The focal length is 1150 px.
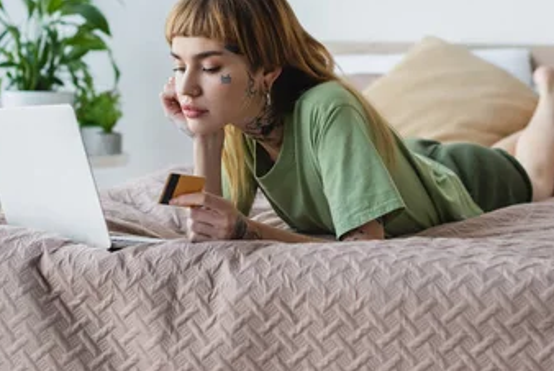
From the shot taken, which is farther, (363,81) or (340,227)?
(363,81)

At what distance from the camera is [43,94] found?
3458 mm

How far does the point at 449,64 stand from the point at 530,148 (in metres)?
0.50

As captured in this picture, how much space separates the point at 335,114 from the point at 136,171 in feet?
7.59

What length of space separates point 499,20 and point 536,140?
0.88 m

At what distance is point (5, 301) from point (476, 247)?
639 mm

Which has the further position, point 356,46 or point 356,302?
point 356,46

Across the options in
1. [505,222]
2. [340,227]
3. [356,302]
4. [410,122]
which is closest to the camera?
[356,302]

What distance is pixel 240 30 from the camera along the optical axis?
1697 mm

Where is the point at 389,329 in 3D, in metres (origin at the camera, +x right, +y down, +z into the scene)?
(0.14, 0.18, 1.42)

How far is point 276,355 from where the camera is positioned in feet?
4.82

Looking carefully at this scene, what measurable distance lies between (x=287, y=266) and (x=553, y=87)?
1.67 m

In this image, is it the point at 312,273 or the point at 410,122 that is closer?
the point at 312,273

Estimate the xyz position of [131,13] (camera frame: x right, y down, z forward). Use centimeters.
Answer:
(-49, -58, 388)

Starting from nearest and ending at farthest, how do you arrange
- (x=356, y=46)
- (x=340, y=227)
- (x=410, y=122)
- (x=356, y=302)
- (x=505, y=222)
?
(x=356, y=302) < (x=340, y=227) < (x=505, y=222) < (x=410, y=122) < (x=356, y=46)

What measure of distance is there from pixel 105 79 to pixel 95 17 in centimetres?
45

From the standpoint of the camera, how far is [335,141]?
67.9 inches

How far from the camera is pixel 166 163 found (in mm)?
3967

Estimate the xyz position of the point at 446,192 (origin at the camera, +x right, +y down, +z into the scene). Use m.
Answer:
(0.31, 0.01, 2.11)

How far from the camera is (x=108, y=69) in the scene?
12.9 feet

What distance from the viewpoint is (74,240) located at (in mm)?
1678

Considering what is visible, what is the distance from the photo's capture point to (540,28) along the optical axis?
351 centimetres

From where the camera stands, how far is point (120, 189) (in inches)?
94.0
